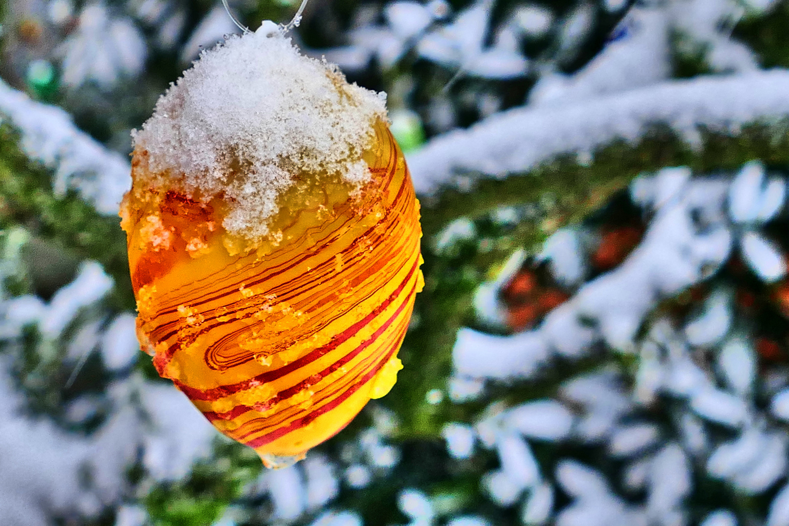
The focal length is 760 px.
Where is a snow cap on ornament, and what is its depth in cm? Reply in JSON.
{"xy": [258, 127], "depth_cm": 10.7}
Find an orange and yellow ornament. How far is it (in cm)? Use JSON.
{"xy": [272, 245], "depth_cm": 10.7}
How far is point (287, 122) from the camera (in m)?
0.108
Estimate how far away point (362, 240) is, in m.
0.110
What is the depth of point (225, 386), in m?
0.116
